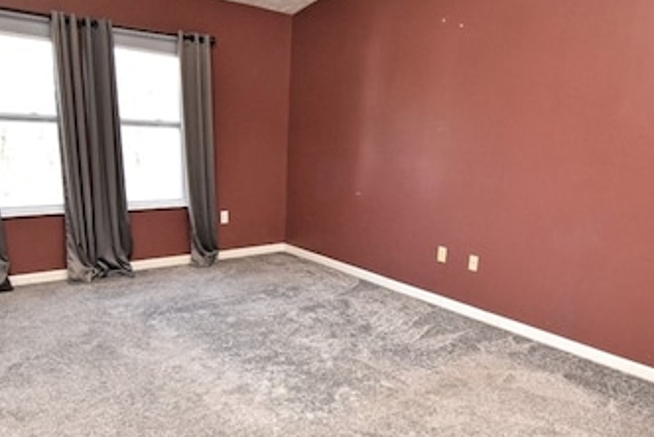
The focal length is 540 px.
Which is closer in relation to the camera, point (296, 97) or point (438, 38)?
point (438, 38)

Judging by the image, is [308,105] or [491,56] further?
[308,105]

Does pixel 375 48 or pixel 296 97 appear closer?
pixel 375 48

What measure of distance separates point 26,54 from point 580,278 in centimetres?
405

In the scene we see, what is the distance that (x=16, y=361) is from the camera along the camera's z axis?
2.74 meters

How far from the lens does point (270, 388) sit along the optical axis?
253 centimetres

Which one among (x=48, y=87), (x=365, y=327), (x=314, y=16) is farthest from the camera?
(x=314, y=16)

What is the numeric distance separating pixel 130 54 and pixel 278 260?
2.13 metres

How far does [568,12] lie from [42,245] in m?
3.91

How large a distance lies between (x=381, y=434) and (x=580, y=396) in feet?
3.68

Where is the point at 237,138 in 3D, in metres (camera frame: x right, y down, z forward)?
(-0.82, -0.70, 5.13)

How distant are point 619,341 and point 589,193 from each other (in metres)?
0.86

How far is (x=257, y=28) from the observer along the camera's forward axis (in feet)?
16.9

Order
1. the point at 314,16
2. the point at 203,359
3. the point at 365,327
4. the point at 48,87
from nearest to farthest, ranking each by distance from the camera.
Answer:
1. the point at 203,359
2. the point at 365,327
3. the point at 48,87
4. the point at 314,16

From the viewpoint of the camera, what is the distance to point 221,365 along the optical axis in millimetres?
2778

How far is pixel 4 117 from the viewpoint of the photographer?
157 inches

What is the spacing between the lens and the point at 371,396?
249 centimetres

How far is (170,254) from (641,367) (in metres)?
3.71

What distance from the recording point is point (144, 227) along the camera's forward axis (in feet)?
15.3

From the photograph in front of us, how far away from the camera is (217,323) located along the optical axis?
3.39 m

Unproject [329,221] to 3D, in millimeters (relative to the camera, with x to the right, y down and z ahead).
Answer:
(30, 51, 4990)

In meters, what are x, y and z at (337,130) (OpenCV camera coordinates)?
(0.10, -0.73, 4.85)

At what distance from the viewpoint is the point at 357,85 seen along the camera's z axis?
183 inches
